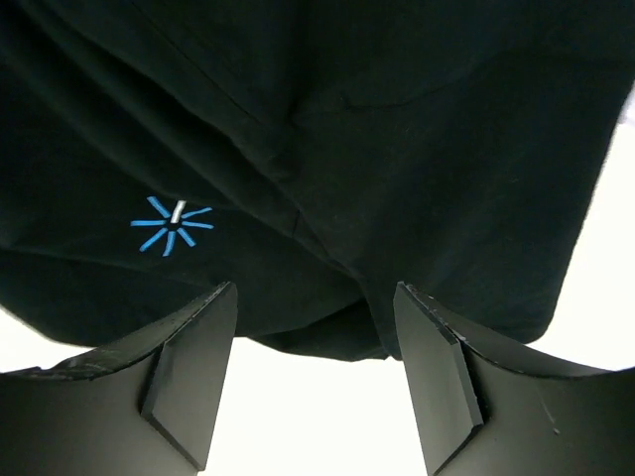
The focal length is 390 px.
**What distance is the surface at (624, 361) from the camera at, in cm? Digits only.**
36.6

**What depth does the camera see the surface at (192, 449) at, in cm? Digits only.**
10.0

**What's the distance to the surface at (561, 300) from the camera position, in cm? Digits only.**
38.1

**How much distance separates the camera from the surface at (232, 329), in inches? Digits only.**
5.7

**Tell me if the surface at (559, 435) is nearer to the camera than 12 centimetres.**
Yes.

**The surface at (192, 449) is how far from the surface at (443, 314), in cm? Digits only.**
7.5

